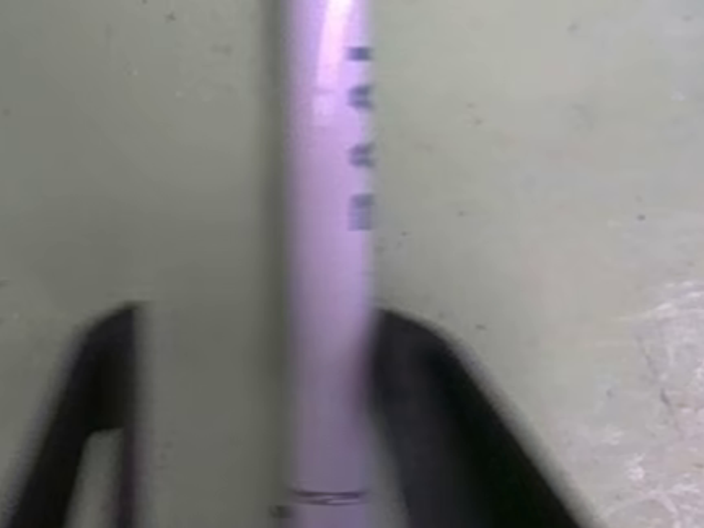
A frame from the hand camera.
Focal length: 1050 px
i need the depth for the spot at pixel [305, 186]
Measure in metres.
0.123 m
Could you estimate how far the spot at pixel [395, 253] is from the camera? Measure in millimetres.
127 mm
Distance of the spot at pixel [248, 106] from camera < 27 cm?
yes
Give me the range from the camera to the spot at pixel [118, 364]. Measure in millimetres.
108 mm
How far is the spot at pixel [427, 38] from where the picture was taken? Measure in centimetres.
12.6 cm
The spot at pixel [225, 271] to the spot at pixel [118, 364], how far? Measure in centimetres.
2.3 cm
